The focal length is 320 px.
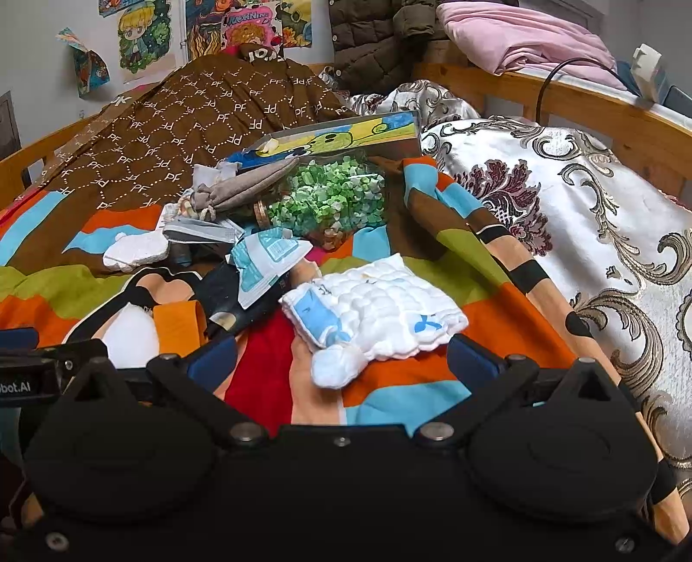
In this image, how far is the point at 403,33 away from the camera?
701 mm

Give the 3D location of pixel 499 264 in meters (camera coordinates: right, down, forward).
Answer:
(0.151, -0.018, 0.304)

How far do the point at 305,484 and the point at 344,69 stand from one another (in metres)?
1.214

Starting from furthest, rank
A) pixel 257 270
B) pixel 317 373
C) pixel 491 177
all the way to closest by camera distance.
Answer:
pixel 491 177
pixel 257 270
pixel 317 373

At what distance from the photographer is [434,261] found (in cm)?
33.0

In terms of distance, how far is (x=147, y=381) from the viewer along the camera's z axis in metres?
0.076

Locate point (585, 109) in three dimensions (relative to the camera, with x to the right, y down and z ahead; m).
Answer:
(0.368, -0.272, 0.348)

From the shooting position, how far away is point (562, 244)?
11.47 inches

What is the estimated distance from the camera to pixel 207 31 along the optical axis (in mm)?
978

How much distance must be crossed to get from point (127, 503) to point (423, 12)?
1.078 meters

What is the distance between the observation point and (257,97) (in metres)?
0.857

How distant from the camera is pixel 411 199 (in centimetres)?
38.3

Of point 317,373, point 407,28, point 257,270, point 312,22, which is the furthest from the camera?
point 312,22

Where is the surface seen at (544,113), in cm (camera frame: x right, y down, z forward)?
(33.7, -29.4, 42.9)

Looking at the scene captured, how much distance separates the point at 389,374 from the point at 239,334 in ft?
0.397

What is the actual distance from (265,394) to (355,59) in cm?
111.0

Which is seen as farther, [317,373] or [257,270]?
[257,270]

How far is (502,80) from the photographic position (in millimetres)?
521

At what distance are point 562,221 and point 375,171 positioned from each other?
26.7cm

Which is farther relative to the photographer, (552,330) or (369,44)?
(369,44)

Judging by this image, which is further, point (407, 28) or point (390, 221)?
point (407, 28)

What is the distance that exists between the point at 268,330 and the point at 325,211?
0.188 meters

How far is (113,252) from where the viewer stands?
0.950ft
